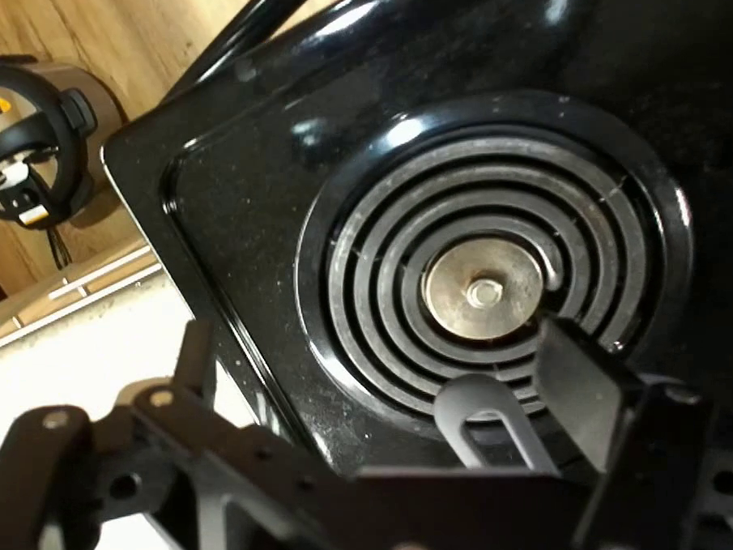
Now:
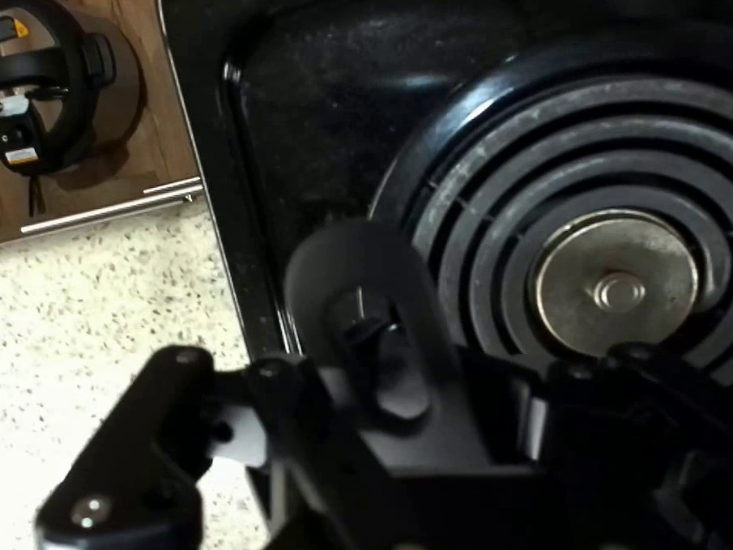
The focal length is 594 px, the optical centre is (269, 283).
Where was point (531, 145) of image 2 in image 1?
[393, 204]
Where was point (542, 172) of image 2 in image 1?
[406, 220]
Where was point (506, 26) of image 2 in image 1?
[354, 122]
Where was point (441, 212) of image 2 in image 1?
[343, 263]
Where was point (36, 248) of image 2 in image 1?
[62, 331]
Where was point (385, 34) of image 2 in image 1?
[270, 145]
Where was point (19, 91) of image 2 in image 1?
[18, 158]
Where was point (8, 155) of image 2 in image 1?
[22, 216]
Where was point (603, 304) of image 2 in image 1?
[475, 303]
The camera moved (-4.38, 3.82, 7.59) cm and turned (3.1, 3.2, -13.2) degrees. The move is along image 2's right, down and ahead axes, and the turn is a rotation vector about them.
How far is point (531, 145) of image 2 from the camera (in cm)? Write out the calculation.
Same point in image 1: (393, 204)
Lens distortion: small
Corrected for the turn = (393, 204) rotated by (-3.1, -3.2, 13.2) degrees = (369, 263)
Parallax in x = 369 - 531 = -162 px
Pixels from centre = 369 - 269 = 100 px
Depth = (focal length × move right - pixels from centre × move ahead) / parallax = (594 × (-4.38) - 100 × 7.59) / (-162) = (-2601.72 - 759) / (-162) = -3360.72 / (-162) = 20.7 cm
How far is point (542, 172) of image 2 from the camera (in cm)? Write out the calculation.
Same point in image 1: (406, 220)
Lens distortion: small
Corrected for the turn = (406, 220) rotated by (-3.1, -3.2, 13.2) degrees = (378, 281)
Parallax in x = 378 - 542 = -164 px
Pixels from centre = 378 - 269 = 109 px
Depth = (focal length × move right - pixels from centre × move ahead) / parallax = (594 × (-4.38) - 109 × 7.59) / (-164) = (-2601.72 - 827.31) / (-164) = -3429.03 / (-164) = 20.9 cm
